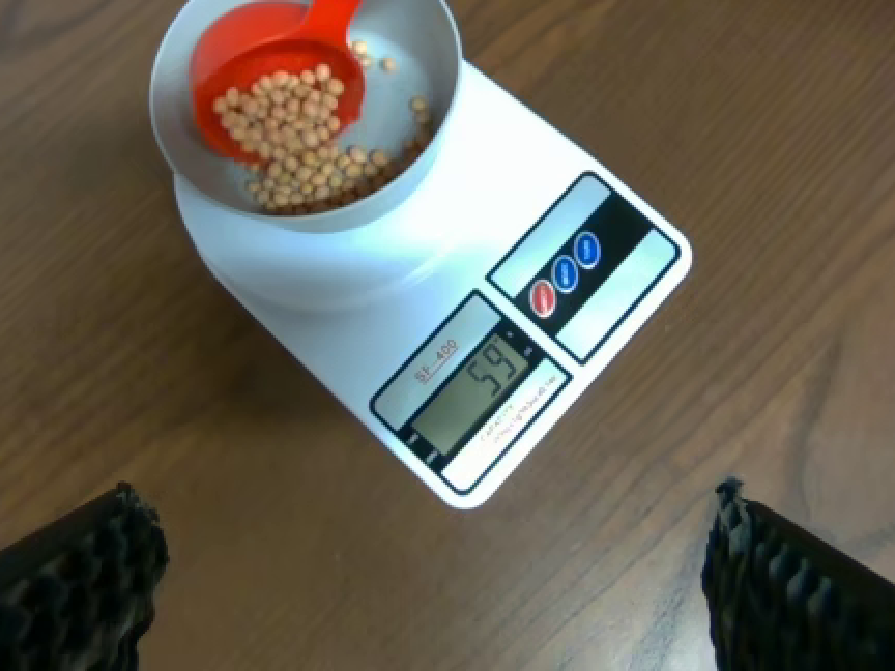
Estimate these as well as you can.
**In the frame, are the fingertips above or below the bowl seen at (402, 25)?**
Below.

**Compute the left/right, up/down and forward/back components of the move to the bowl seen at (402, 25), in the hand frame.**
0.015 m left, 0.051 m up, 0.231 m forward.

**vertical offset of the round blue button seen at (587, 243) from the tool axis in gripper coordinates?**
0.035 m down.

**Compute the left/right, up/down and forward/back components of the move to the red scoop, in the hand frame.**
0.060 m left, 0.050 m up, 0.183 m forward.

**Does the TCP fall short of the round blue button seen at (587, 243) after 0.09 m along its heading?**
Yes.

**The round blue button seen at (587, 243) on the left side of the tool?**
No.

